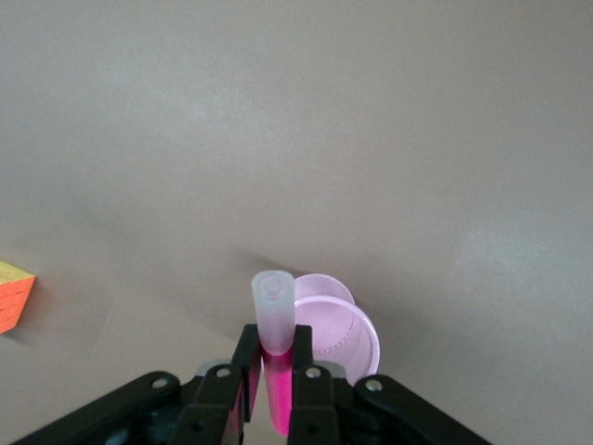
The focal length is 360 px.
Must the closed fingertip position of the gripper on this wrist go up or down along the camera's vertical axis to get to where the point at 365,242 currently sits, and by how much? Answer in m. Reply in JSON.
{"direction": "up", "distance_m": 0.046}

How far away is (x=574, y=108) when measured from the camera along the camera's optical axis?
351 millimetres

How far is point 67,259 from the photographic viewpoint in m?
0.363

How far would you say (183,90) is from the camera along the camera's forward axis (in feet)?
1.151

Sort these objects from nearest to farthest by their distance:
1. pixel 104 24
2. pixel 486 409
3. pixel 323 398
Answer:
1. pixel 323 398
2. pixel 104 24
3. pixel 486 409

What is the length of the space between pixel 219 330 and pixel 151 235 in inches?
4.65

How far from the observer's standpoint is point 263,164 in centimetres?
35.6

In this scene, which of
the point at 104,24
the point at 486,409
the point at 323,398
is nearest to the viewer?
the point at 323,398

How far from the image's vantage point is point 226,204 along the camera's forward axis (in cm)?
35.9

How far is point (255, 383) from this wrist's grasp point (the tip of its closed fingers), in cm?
2.1

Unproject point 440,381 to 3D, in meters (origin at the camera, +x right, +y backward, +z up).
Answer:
(0.147, -0.371, -0.161)

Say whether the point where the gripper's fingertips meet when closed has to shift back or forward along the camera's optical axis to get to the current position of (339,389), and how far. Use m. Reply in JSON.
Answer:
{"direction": "back", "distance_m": 0.047}

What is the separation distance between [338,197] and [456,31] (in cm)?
19.7

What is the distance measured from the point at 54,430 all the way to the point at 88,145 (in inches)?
13.02

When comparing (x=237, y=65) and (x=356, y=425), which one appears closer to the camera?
(x=356, y=425)

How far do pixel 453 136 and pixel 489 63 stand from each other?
0.258ft

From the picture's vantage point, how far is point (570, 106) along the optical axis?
35.1 cm

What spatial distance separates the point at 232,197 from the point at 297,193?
0.066m

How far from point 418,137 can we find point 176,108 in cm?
24.0

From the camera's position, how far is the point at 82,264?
363 mm

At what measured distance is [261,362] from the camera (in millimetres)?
156

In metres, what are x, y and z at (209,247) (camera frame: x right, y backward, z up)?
(-0.090, -0.362, -0.021)

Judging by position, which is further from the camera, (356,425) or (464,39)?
(464,39)

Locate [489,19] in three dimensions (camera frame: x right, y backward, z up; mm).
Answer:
(185, -345, 201)

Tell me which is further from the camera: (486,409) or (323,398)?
(486,409)

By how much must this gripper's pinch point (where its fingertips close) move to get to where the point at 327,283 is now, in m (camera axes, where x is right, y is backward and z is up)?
(0.038, -0.185, 0.007)

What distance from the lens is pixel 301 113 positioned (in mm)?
352
